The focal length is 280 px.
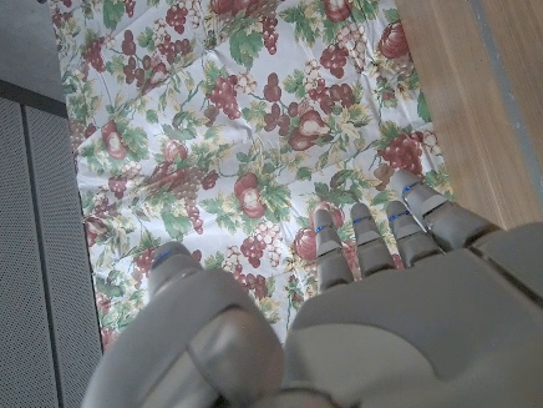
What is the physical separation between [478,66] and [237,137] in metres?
0.473

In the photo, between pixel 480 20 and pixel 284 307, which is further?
pixel 284 307

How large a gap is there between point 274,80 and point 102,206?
506 millimetres

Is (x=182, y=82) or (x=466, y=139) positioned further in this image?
(x=182, y=82)

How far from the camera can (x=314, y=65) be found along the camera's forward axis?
0.567m

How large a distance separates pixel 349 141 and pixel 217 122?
0.306 m

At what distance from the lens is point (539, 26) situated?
6.52 inches

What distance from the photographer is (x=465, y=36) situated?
0.268 meters

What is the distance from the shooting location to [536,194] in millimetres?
212

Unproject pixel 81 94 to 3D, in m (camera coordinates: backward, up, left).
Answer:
(-0.806, 0.265, 0.493)

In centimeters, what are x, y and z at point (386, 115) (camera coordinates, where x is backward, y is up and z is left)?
(-50.4, 15.5, -22.1)

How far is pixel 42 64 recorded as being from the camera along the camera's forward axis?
3.924 feet

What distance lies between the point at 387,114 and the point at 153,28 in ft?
1.935

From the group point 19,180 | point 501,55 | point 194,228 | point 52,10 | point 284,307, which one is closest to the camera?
point 501,55

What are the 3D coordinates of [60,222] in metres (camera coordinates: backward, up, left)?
(-1.230, -0.072, 0.838)

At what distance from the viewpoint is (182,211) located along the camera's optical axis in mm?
633

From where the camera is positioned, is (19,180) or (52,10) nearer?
(52,10)

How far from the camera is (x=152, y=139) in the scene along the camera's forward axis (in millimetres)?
706

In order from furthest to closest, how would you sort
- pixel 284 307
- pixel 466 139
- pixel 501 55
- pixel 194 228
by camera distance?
1. pixel 194 228
2. pixel 284 307
3. pixel 466 139
4. pixel 501 55

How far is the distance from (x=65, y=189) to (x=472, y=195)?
4.814 feet

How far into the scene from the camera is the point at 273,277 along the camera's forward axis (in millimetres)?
561

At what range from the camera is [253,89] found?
619mm

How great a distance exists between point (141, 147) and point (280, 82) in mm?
371
